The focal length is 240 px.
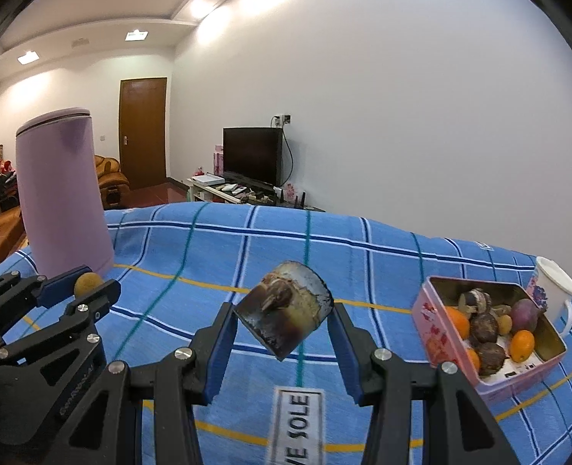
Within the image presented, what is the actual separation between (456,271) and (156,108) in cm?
466.0

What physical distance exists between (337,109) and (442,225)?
95.3 cm

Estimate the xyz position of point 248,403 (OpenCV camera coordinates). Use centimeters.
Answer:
(-2.7, 12.2, 13.4)

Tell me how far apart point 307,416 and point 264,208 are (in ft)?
0.88

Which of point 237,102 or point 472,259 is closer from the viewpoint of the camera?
point 472,259

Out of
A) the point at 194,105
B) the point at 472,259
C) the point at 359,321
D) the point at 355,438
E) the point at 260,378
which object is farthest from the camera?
the point at 194,105

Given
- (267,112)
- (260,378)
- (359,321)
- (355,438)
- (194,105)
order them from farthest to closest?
(194,105)
(267,112)
(359,321)
(260,378)
(355,438)

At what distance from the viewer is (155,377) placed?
5.8 cm

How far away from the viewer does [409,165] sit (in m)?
1.12

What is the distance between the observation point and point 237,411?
127 mm

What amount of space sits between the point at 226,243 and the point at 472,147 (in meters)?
1.22

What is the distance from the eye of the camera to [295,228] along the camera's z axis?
0.30 metres

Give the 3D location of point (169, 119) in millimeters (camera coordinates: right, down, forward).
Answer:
(-2115, -2107, 3585)

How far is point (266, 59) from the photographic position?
1.64 m

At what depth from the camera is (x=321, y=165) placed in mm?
1553

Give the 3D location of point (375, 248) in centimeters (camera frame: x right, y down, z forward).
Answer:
(11.5, 2.0, 28.7)

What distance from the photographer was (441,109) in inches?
35.27

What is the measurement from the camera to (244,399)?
137 millimetres

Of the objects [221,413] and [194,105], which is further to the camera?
[194,105]

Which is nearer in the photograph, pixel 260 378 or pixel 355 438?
pixel 355 438

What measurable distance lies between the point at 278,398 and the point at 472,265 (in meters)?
0.32

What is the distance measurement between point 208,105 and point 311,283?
3.01 meters

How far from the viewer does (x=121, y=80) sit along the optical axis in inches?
104.28
